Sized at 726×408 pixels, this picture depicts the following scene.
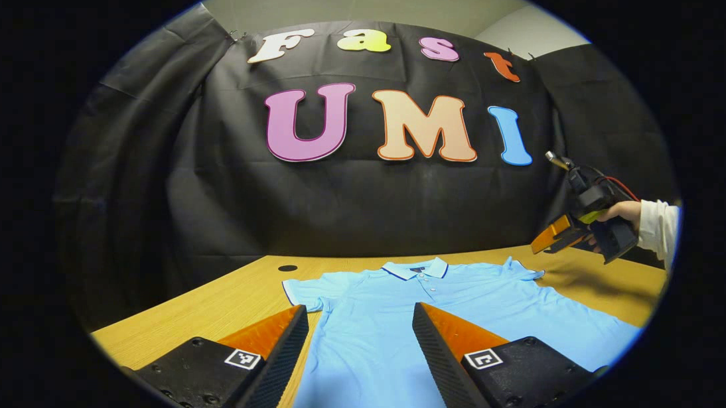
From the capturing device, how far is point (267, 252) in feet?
2.264

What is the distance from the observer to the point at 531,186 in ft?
2.146

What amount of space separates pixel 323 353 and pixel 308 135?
0.676m

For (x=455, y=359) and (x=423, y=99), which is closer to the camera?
(x=455, y=359)

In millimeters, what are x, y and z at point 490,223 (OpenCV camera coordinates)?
(456, 73, 659)

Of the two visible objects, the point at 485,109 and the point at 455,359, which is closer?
the point at 455,359

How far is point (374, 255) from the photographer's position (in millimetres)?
679

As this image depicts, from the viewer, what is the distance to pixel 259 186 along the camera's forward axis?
0.678 meters

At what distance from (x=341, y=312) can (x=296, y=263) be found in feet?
1.186

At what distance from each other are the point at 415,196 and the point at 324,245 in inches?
13.68

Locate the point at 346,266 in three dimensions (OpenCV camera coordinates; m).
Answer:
(-0.046, 0.197, 0.568)

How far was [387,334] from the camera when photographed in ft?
0.675

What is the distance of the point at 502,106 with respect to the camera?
669 mm

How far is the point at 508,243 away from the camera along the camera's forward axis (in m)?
0.659

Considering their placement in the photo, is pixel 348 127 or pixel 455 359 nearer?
pixel 455 359

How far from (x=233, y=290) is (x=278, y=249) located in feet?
1.152

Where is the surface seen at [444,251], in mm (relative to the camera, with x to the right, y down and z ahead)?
(277, 181, 668)

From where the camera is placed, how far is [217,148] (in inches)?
26.58

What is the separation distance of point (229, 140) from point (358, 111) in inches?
19.79

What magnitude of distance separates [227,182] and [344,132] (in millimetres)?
474

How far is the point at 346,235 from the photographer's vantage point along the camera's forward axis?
677mm
